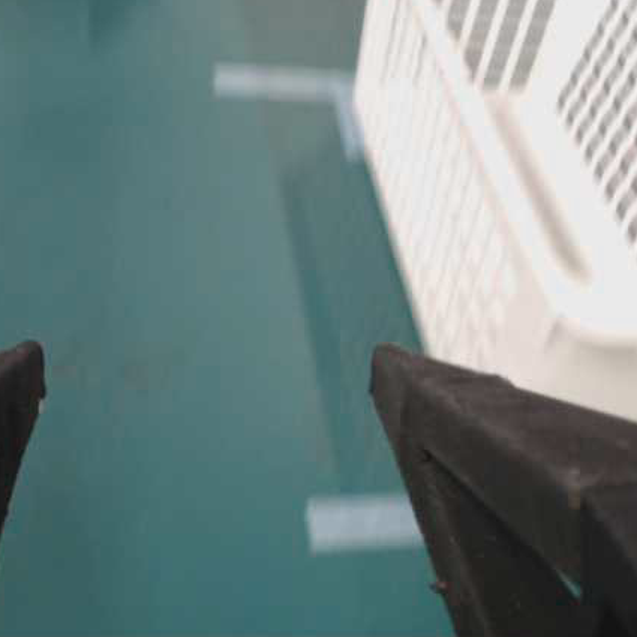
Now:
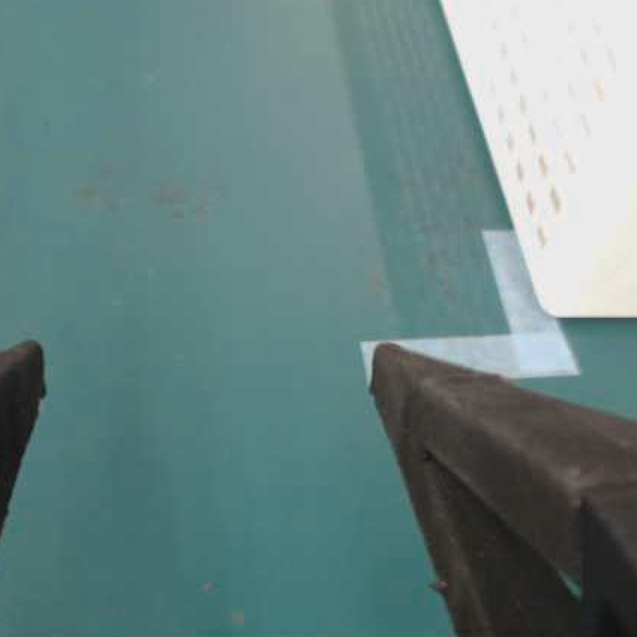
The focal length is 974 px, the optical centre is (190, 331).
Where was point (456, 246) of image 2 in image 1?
hidden
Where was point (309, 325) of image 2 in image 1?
[259, 486]
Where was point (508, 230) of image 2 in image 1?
hidden
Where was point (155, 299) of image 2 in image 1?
[121, 462]
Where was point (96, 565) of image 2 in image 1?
out of view
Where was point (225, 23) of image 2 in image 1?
[184, 198]
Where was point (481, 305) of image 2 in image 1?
hidden
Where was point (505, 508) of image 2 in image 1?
on the gripper
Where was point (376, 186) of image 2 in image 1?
[319, 352]
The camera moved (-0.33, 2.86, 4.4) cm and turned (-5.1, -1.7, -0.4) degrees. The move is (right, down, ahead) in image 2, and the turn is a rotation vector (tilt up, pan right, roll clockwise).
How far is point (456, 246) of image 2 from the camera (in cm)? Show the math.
Match in image 1: hidden, so can't triangulate
Estimated depth ≈ 36.2 cm
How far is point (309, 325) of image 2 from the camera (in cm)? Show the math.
Match in image 1: (259, 486)
Lens distortion: small
With the camera's turn undone = (259, 486) rotated by (5.1, 1.7, 0.4) degrees = (287, 399)
Shift in y = 399 - 325 = 74 px
Pixels from centre = 399 - 331 = 68 px
Depth = (focal length · move down - pixels from centre · move ahead) / shift = (974 · 2.86 - 68 · 4.4) / 74 = (2785.64 - 299.2) / 74 = 2486.44 / 74 = 33.6 cm
